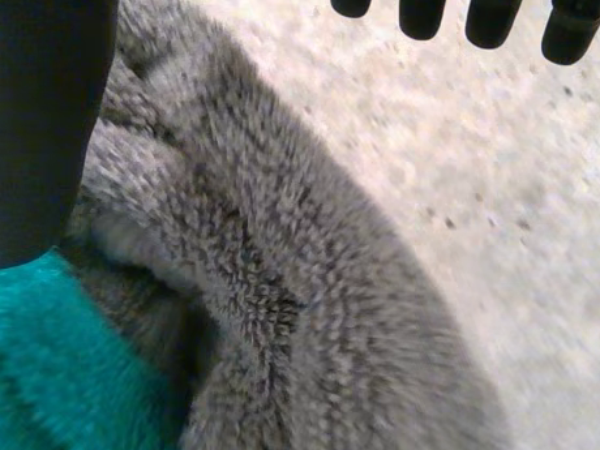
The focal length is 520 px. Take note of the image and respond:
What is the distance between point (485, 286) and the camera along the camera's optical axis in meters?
0.514

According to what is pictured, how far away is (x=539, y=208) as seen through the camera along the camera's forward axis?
506 millimetres

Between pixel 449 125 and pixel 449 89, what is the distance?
0.125ft

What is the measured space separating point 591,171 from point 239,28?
0.396 m

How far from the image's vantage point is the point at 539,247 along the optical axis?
50.6cm

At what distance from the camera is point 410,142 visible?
20.78 inches

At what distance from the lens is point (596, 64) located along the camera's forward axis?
49.8cm

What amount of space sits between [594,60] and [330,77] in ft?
0.878

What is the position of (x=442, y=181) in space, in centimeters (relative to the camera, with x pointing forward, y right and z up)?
(52.2, 14.7, 4.4)

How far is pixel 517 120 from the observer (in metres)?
0.511

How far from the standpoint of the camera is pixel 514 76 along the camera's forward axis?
512 millimetres

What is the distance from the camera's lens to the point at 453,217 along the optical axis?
0.520 metres

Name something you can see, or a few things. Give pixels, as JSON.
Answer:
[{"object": "grey cloth", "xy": [268, 304]}]

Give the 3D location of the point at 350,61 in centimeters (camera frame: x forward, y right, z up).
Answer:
(53.9, 5.3, 17.2)

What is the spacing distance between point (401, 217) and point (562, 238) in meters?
0.163
